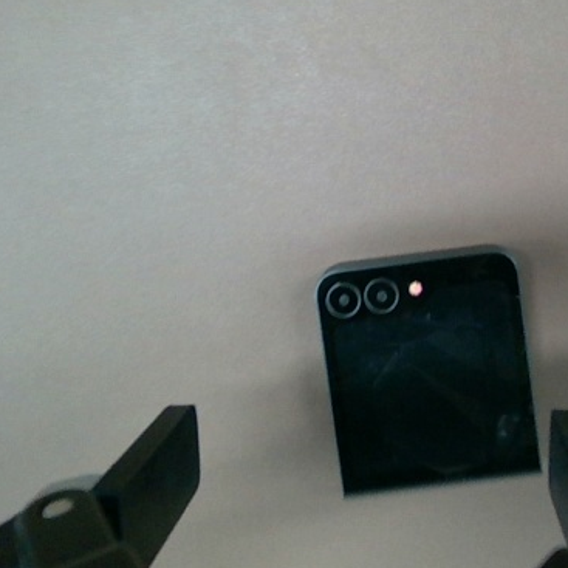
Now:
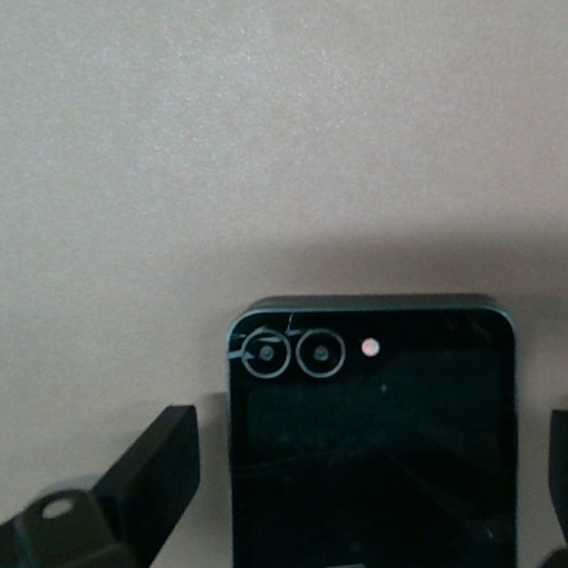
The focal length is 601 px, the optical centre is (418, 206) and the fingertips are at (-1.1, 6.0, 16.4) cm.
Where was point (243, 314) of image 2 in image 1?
[323, 276]
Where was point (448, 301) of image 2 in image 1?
[469, 253]
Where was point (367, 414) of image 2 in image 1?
[418, 336]
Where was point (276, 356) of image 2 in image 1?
[350, 301]
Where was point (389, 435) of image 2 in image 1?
[437, 351]
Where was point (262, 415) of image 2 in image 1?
[345, 344]
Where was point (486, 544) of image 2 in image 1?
[501, 442]
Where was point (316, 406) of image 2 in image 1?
[382, 334]
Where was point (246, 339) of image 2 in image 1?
[329, 291]
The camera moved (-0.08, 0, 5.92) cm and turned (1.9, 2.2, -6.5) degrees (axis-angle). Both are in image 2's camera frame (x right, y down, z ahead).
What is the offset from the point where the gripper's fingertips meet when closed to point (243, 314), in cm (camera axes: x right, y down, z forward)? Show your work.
Same point in image 1: (323, 276)
Lens distortion: small
Without the rotation = (323, 276) rotated by (-1.9, -2.2, 6.5) degrees = (290, 284)
Disparity in x = 290 − 243 = 47 px
Pixels from centre = 290 − 418 = -128 px
Depth = (focal length × move right − pixels from centre × move ahead) / disparity = (601 × (-0.08) − (-128) × 5.92) / 47 = (-48.08 − (-757.76)) / 47 = 709.68 / 47 = 15.1 cm
Right of the camera = (x − centre x) × depth / focal length = (243 − 418) × 15.1 / 601 = -4.4 cm
Down from the camera = (y − centre y) × depth / focal length = (314 − 206) × 15.1 / 601 = 2.7 cm
Offset = (right, down, depth) − fingertips = (-4.4, 2.7, 15.1) − (-1.1, 6.0, 16.4) = (-3.3, -3.3, -1.3) cm
Would closing now pinch that exact spot? no
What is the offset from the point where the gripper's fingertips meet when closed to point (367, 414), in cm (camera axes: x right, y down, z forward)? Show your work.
Same point in image 1: (418, 336)
Lens distortion: small
Without the rotation = (418, 336) rotated by (-1.9, -2.2, 6.5) degrees = (379, 355)
Disparity in y = 355 − 414 = -59 px
Pixels from centre = 355 − 206 = 149 px
Depth = (focal length × move down − pixels from centre × move ahead) / disparity = (601 × 0 − 149 × 5.92) / (-59) = (0 − 882.08) / (-59) = -882.08 / (-59) = 15.0 cm
Right of the camera = (x − centre x) × depth / focal length = (367 − 418) × 15.0 / 601 = -1.3 cm
Down from the camera = (y − centre y) × depth / focal length = (414 − 206) × 15.0 / 601 = 5.2 cm
Offset = (right, down, depth) − fingertips = (-1.3, 5.2, 15.0) − (-1.1, 6.0, 16.4) = (-0.2, -0.8, -1.4) cm
Would closing now pinch that exact spot? yes
